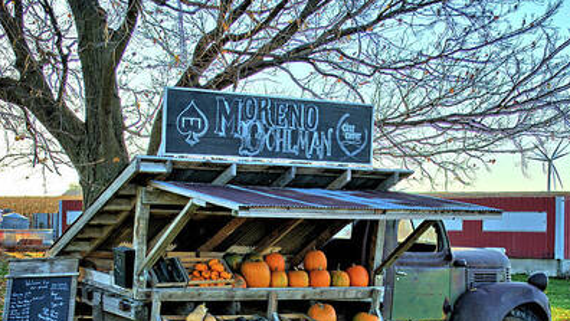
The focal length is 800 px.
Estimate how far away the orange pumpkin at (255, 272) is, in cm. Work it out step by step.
Endpoints: (240, 273), (271, 273)
True size ≈ 32.2 cm
Apparent size = 271 - 240 = 31 px
Distance from the camera = focal length × true size / apparent size = 800 × 32.2 / 31 = 831.0 cm
